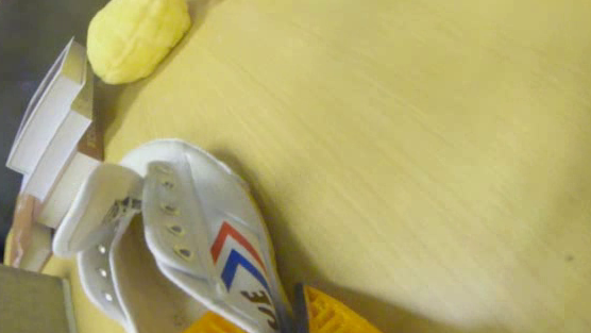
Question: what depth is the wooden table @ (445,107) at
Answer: about 164 millimetres

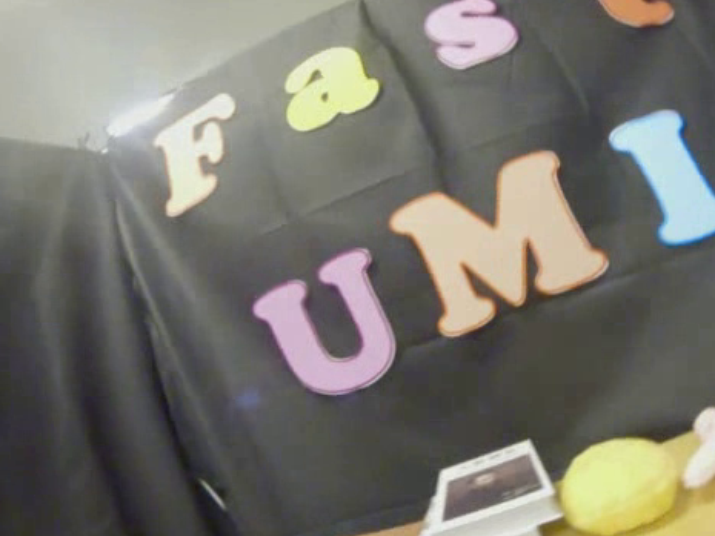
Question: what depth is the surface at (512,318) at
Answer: about 1038 millimetres

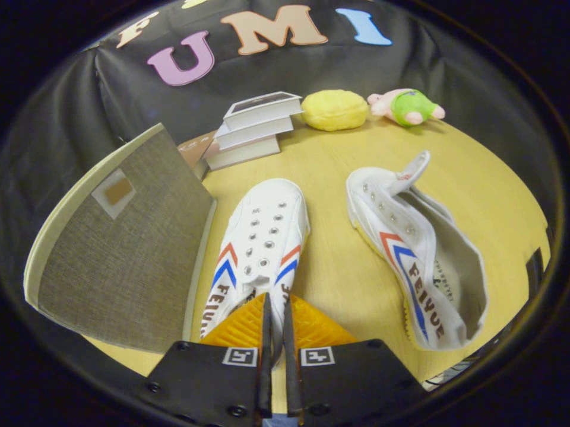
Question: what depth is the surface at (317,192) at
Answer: about 272 millimetres

